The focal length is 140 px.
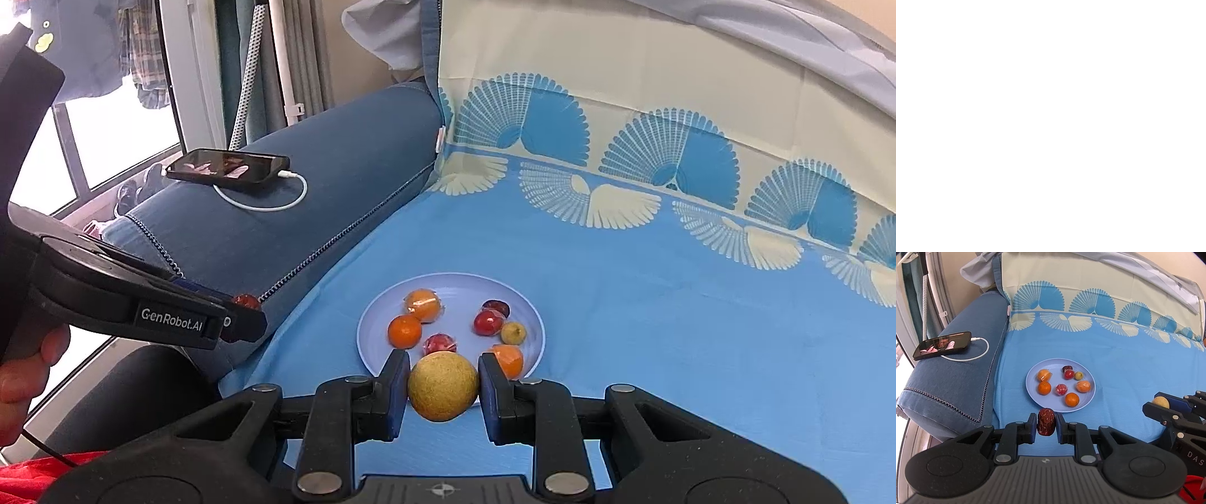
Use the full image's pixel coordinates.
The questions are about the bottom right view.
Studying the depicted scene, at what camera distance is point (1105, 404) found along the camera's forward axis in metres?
0.378

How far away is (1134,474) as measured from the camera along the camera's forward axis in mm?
45

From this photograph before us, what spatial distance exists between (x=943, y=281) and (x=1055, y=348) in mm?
903

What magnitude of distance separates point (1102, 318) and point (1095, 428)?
635mm

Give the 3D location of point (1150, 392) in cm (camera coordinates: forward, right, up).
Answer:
(40.8, 35.9, -3.8)

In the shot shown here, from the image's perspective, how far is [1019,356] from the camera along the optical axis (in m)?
0.496

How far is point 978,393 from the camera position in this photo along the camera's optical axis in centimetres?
30.6

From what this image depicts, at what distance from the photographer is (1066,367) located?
1.453 ft

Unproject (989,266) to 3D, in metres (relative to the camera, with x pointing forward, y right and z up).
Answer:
(0.506, -0.286, 0.572)

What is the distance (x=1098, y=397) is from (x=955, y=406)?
0.356 m

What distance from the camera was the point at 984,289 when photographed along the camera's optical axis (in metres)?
0.606

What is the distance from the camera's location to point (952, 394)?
0.231 meters

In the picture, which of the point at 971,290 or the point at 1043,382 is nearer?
the point at 1043,382

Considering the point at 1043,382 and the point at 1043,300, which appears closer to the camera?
the point at 1043,382

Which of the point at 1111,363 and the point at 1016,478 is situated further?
the point at 1111,363

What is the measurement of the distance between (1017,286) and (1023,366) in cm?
43.0

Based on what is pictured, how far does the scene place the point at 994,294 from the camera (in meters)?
0.581
